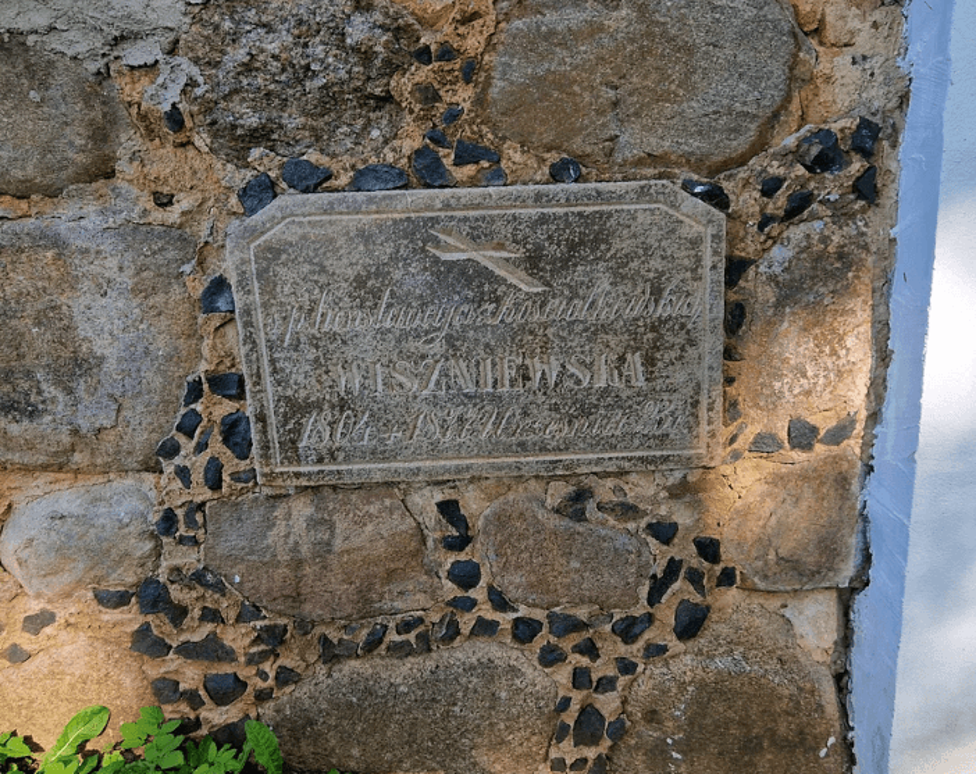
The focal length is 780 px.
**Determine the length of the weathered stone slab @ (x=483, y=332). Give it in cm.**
55.4 cm

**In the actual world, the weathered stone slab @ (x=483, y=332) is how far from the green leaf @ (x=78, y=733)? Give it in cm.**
68.3 cm

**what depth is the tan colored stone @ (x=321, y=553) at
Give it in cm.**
95.0 cm

